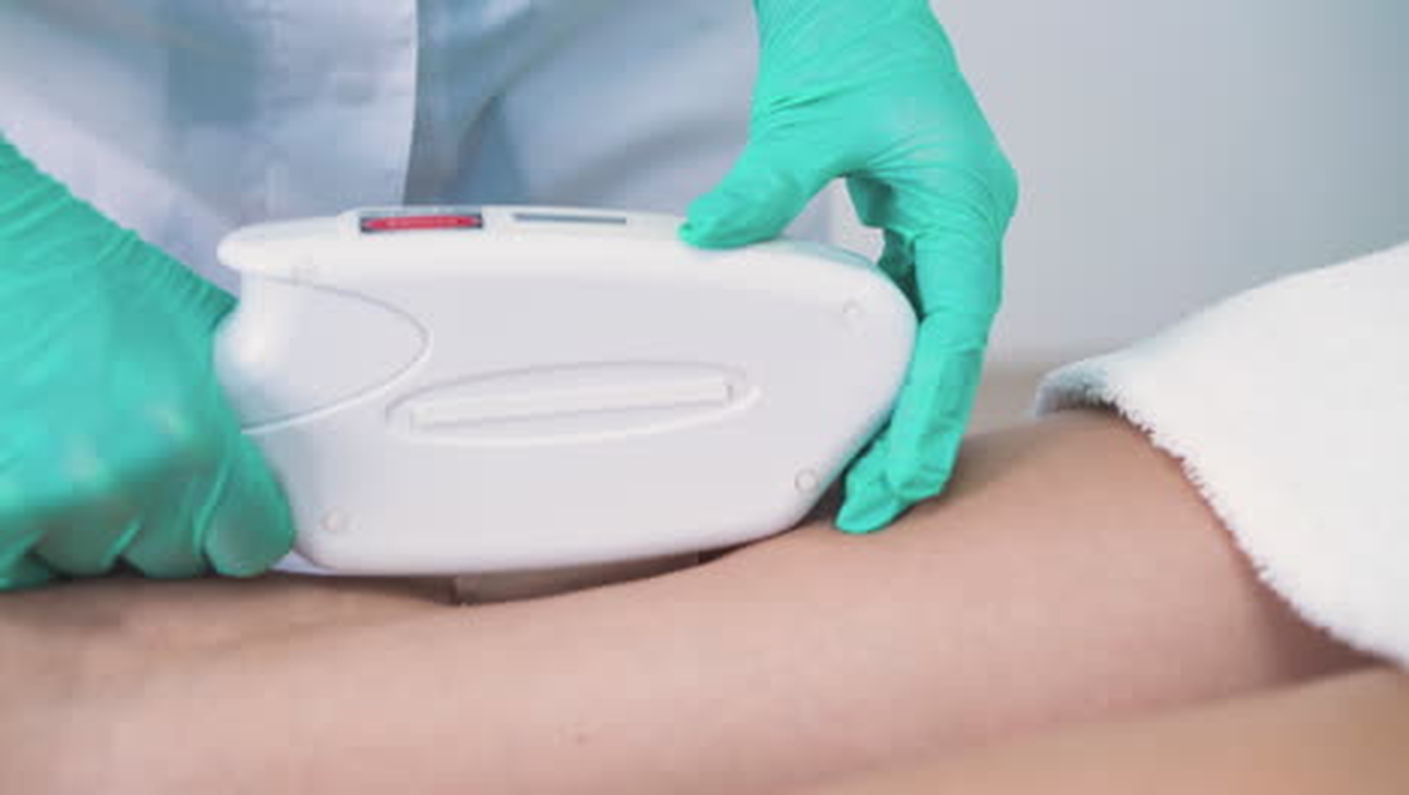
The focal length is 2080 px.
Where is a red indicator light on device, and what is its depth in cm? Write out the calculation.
Location: (423, 221)
Endpoints: (362, 224), (483, 221)
Size in the image = sqrt((483 - 362)^2 + (224 - 221)^2) = 121 px
True size ≈ 3.5 cm
Depth = focal length * true size / size in the image = 2080 * 3.5 / 121 = 60.2 cm
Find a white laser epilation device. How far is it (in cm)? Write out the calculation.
Location: (549, 383)
Endpoints: (224, 383), (898, 383)
Size in the image = 898 - 224 = 674 px
True size ≈ 19.7 cm
Depth = focal length * true size / size in the image = 2080 * 19.7 / 674 = 60.8 cm
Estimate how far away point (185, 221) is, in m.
0.736
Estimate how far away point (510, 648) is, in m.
0.593
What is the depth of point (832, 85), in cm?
67.9
